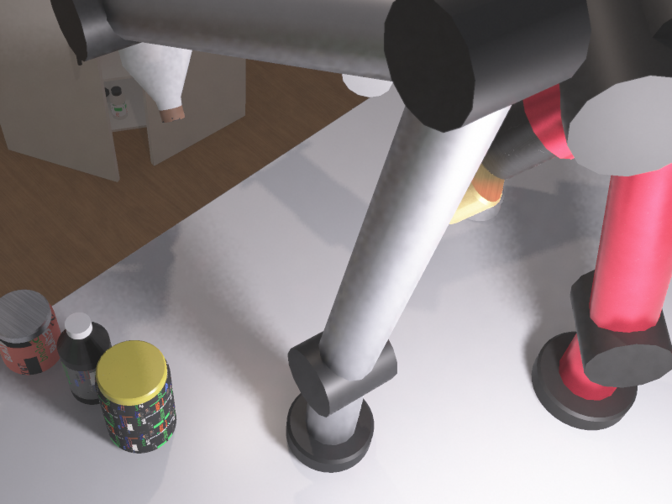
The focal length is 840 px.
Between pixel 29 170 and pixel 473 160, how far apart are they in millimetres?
2102

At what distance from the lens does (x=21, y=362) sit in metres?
1.077

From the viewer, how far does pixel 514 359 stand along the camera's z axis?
119.4 centimetres

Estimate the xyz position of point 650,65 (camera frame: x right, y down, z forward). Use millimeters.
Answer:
(228, -135, 606)

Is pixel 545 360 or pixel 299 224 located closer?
pixel 545 360

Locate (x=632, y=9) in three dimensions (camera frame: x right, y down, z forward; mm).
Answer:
(229, -187, 645)

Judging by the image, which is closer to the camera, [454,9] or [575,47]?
[454,9]

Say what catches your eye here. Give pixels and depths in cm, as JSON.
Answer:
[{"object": "bottle", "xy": [82, 354], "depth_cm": 100.6}, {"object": "jar", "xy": [28, 332], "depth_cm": 104.1}]

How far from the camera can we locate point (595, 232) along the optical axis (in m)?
1.353

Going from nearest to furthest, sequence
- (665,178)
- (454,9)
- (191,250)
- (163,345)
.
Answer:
(454,9)
(665,178)
(163,345)
(191,250)

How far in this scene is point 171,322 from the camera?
117.9 cm

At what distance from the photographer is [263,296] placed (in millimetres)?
1219

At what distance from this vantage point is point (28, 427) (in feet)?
3.497

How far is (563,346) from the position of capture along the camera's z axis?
3.848ft

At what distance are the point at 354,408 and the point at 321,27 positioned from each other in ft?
1.773

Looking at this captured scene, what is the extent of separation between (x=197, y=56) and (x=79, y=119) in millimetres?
364

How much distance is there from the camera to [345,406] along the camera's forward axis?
968 millimetres

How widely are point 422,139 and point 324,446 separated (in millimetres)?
586
